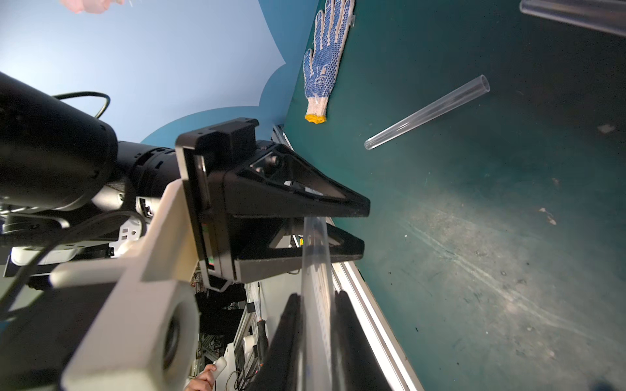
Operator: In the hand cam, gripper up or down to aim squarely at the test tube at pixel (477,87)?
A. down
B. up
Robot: B
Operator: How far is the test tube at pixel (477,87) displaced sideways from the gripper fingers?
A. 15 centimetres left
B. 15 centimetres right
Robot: B
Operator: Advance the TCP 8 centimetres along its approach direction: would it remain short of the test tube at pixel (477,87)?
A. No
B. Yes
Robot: B
